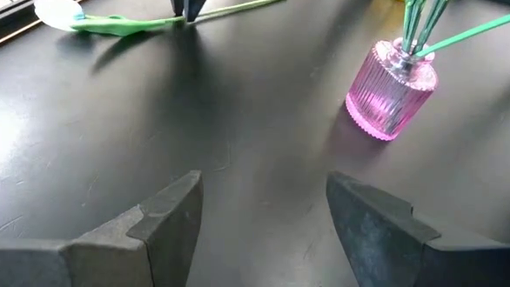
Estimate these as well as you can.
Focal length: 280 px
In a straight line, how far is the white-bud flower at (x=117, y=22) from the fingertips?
Something like 305 mm.
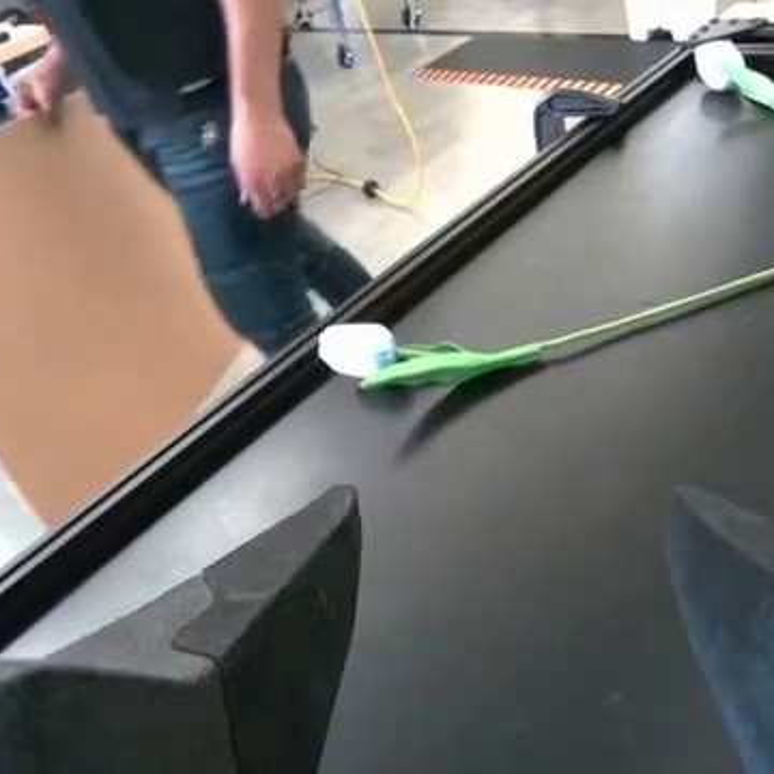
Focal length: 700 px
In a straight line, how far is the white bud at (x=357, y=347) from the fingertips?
Something like 328 mm.
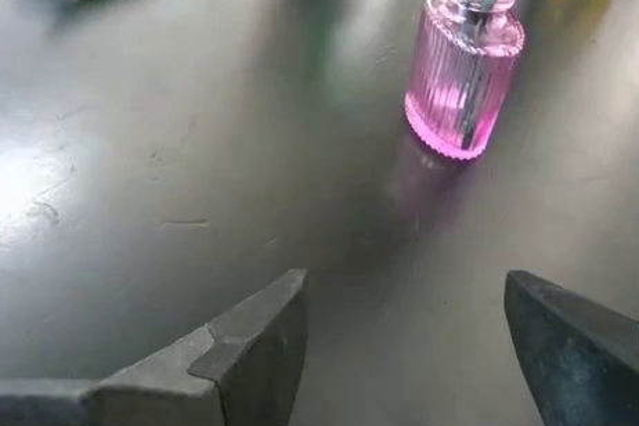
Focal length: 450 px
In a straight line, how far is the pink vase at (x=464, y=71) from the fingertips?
Something like 132 mm.
